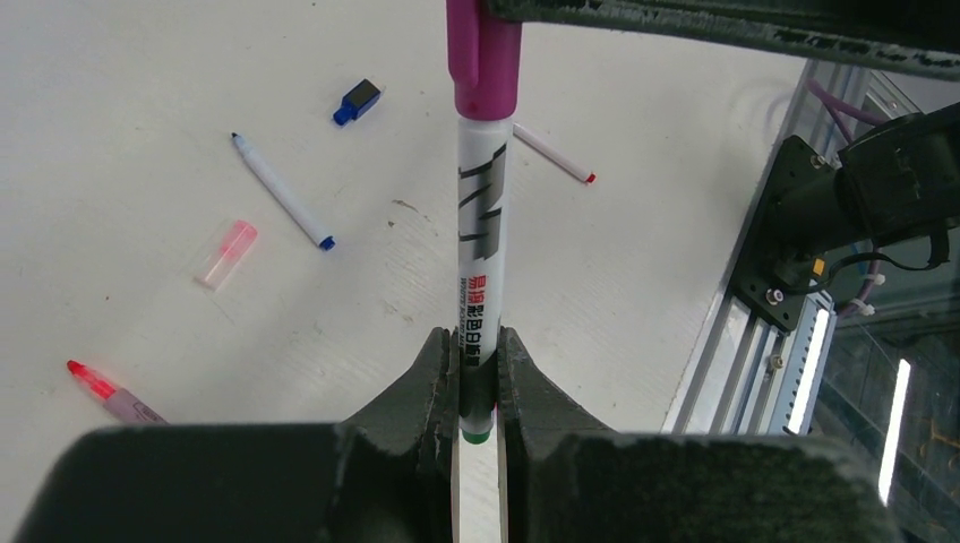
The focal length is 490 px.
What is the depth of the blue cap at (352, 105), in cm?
30.9
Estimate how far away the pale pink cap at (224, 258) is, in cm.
25.8
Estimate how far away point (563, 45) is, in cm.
40.2
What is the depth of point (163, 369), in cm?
24.4
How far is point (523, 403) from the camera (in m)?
0.09
